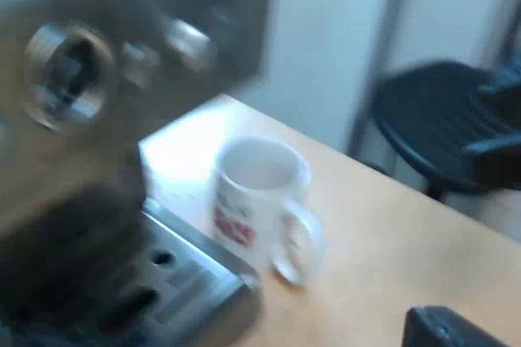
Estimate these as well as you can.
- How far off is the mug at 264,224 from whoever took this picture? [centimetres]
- 53.5 centimetres
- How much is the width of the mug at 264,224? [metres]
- 0.086 metres
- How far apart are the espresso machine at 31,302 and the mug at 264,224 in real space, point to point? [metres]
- 0.199 metres
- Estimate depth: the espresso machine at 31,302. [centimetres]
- 46.7 centimetres
